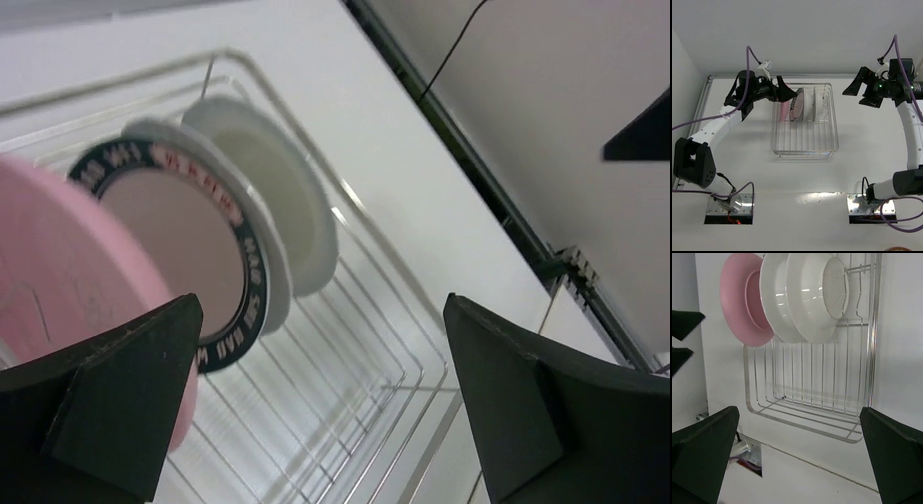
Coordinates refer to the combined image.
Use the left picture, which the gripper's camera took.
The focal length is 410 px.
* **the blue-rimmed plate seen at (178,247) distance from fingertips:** 18.1 centimeters
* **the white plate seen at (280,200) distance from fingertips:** 17.3 centimeters
